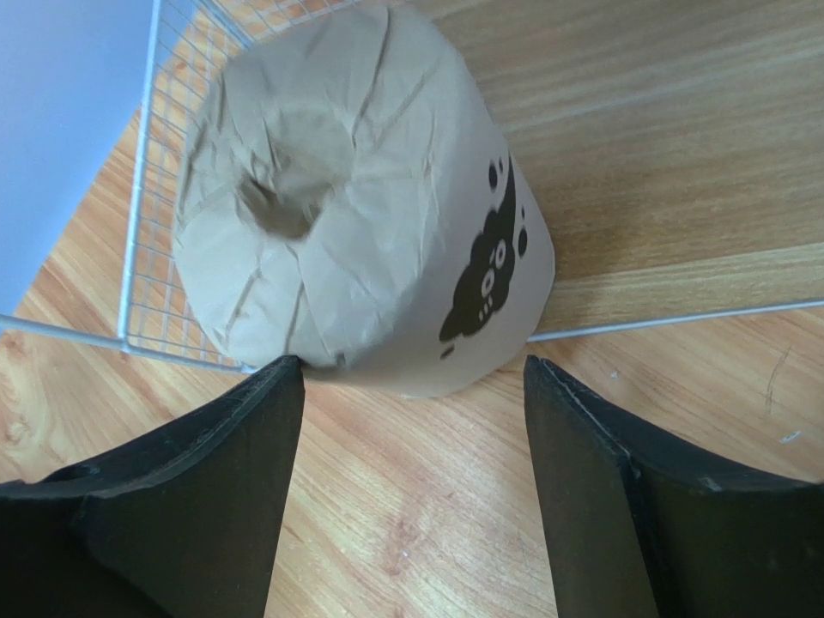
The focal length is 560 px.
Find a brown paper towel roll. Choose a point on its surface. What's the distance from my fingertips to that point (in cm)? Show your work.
Where the fingertips would meet: pixel (410, 370), depth ≈ 14.9 cm
Brown paper towel roll: pixel (348, 194), depth ≈ 14.4 cm
Forward = object depth - fingertip depth = 14.4 - 14.9 = -0.5 cm
Right of the fingertips ≈ -1.6 cm
Down from the fingertips ≈ -4.6 cm
Total distance = sqrt(forward^2 + right^2 + down^2) = sqrt((-0.5)^2 + (-1.6)^2 + (-4.6)^2) = 4.9 cm
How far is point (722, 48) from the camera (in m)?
0.229
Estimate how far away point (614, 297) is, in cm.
22.3
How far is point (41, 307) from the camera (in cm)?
37.7
